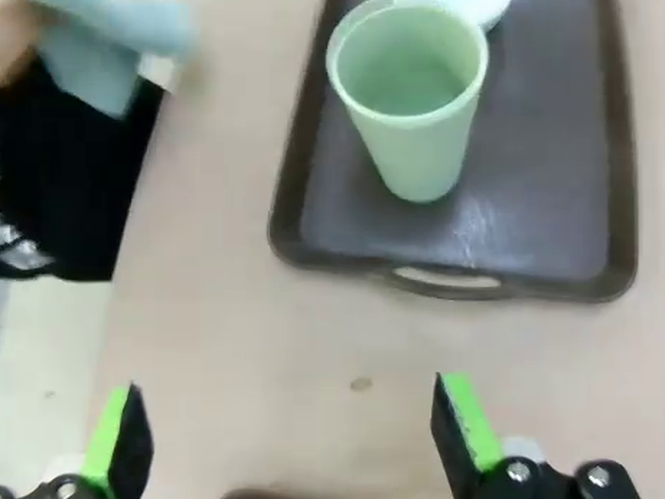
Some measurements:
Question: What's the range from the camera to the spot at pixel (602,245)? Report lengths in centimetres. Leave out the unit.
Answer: 38.3

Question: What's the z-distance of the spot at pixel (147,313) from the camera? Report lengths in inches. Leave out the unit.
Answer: 17.4

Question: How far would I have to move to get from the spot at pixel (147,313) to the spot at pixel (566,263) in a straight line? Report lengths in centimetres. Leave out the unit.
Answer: 35.5

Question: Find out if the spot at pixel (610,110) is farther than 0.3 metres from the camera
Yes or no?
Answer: Yes

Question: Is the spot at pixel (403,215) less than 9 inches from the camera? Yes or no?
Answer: No

